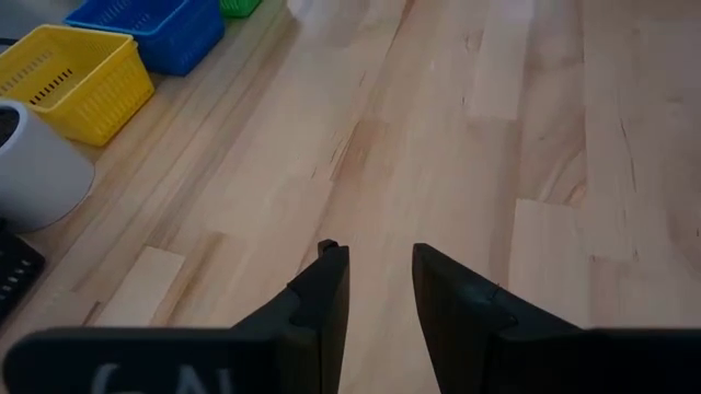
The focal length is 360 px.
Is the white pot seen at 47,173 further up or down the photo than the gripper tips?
The white pot seen at 47,173 is further up in the photo.
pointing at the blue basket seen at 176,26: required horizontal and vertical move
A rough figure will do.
Roughly 206mm to the left and 103mm up.
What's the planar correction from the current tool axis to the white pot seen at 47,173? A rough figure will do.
The gripper should go 273mm to the left and 26mm down.
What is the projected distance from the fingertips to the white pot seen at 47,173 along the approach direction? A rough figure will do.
That'd be 194mm.
